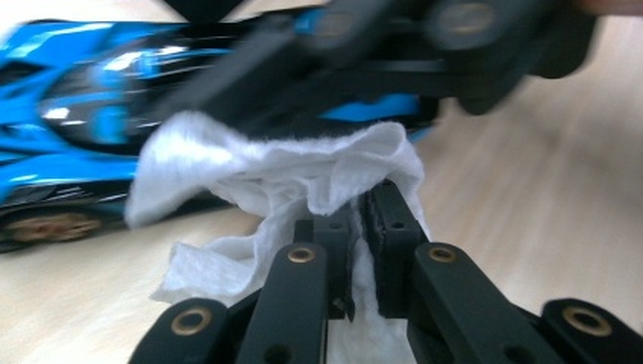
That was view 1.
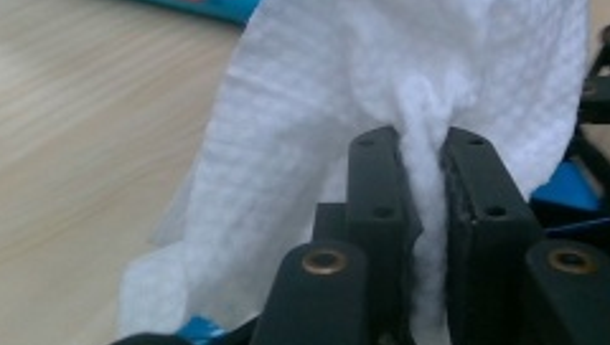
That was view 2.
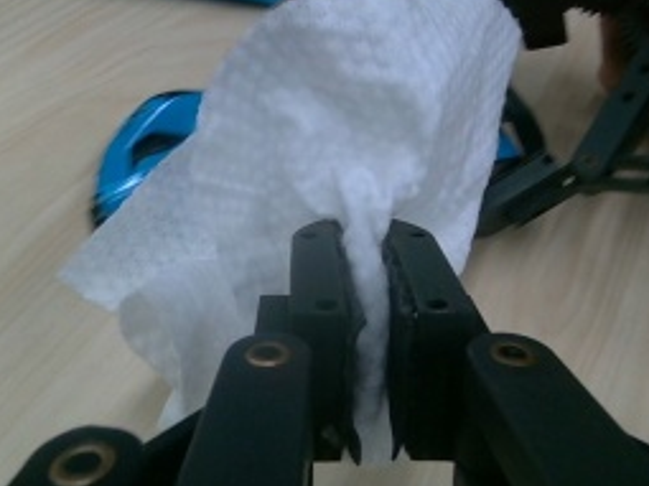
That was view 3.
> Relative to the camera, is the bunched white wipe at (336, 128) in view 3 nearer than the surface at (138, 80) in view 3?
yes
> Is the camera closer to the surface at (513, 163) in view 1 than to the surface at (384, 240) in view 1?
no
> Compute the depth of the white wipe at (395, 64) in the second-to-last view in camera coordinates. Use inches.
3.8
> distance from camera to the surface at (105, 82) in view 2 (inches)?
8.4
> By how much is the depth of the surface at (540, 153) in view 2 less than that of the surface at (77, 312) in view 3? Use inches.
2.0
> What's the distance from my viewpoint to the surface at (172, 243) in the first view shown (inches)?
3.9
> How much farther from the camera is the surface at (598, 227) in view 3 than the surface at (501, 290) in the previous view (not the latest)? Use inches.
6.1
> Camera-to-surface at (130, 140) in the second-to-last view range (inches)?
7.9
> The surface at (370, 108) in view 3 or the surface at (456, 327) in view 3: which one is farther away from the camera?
surface at (370, 108) in view 3
